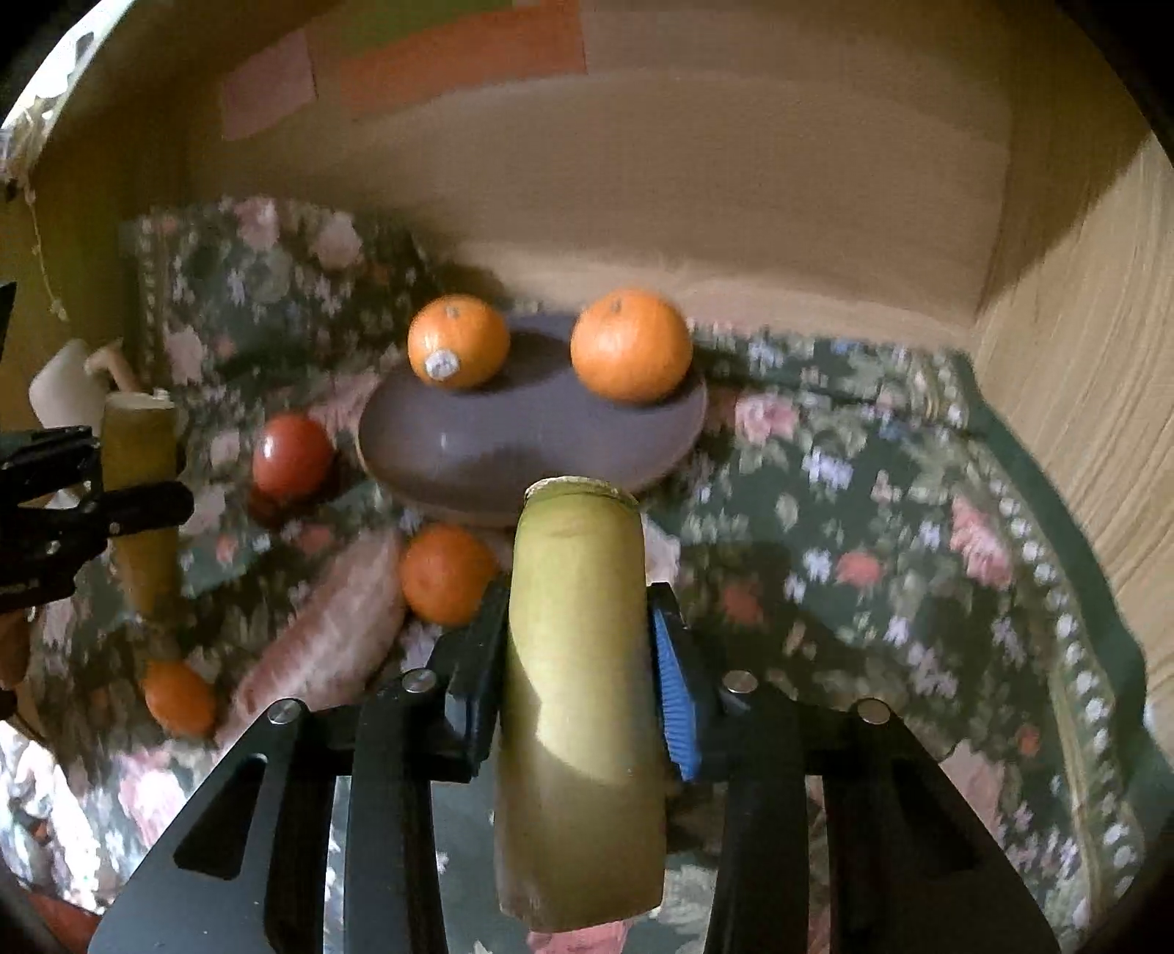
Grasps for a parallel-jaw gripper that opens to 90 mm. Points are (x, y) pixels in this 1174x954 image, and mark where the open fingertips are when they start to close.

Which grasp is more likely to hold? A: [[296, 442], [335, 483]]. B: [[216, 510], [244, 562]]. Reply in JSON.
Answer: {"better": "A", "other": "misses"}

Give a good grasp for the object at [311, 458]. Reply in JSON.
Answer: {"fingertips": [[244, 484], [349, 463]]}

